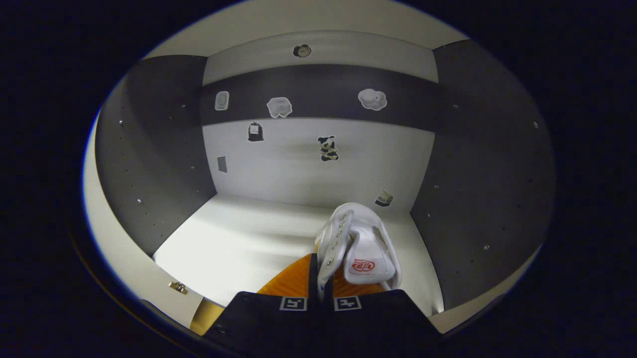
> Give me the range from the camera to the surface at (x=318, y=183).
31.7 cm
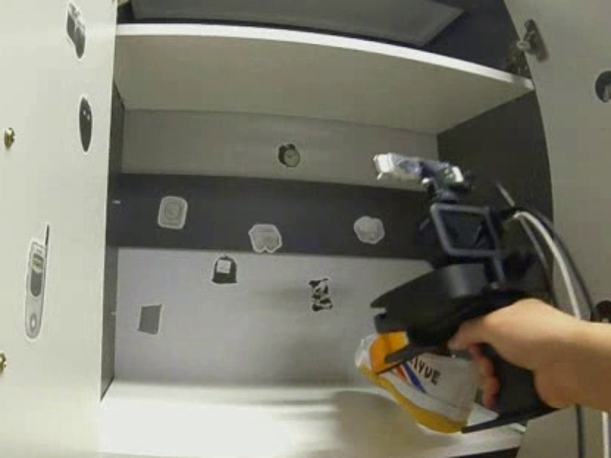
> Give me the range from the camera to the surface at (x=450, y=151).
72.8 cm
